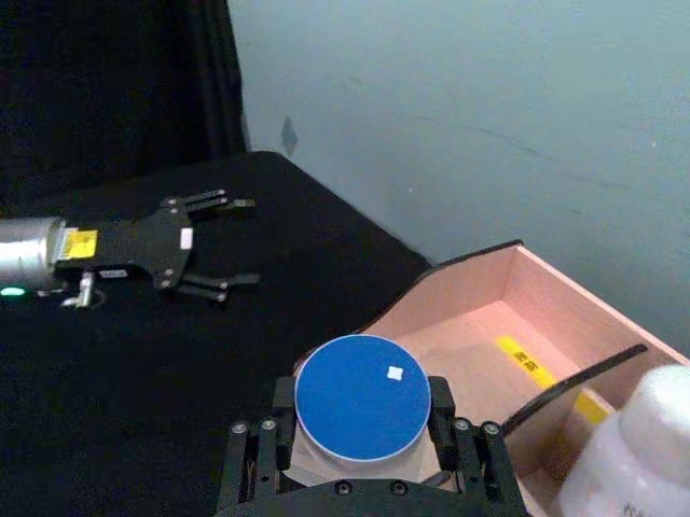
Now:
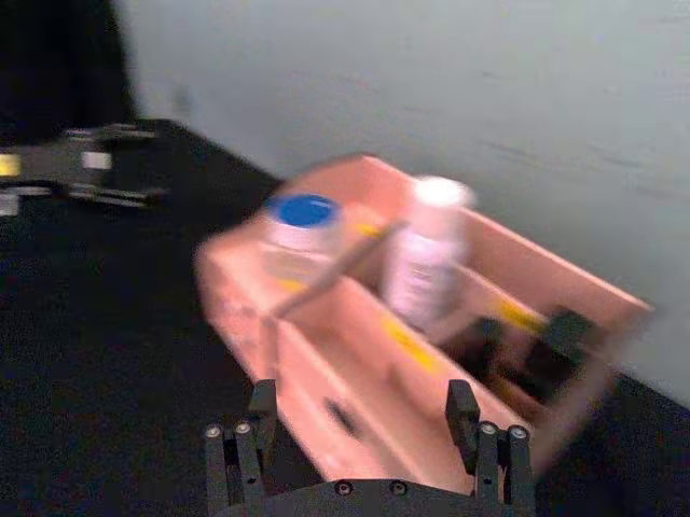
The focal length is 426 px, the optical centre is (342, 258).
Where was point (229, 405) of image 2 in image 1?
out of view
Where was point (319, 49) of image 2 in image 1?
[452, 91]
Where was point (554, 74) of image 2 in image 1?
out of view
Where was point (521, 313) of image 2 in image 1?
out of view
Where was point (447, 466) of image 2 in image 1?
out of view
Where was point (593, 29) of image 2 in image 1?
out of view
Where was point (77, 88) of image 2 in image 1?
[186, 120]
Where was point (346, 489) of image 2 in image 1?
on the gripper
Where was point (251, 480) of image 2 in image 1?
on the gripper
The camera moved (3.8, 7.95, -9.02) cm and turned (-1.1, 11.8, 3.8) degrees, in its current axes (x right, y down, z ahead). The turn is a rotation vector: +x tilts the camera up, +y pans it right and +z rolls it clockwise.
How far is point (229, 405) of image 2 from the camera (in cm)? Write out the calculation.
Same point in image 1: out of view, so can't triangulate
Depth by eye ≈ 34.4 cm
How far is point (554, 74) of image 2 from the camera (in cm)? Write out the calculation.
Same point in image 1: out of view, so can't triangulate
Depth by eye ≈ 34.1 cm
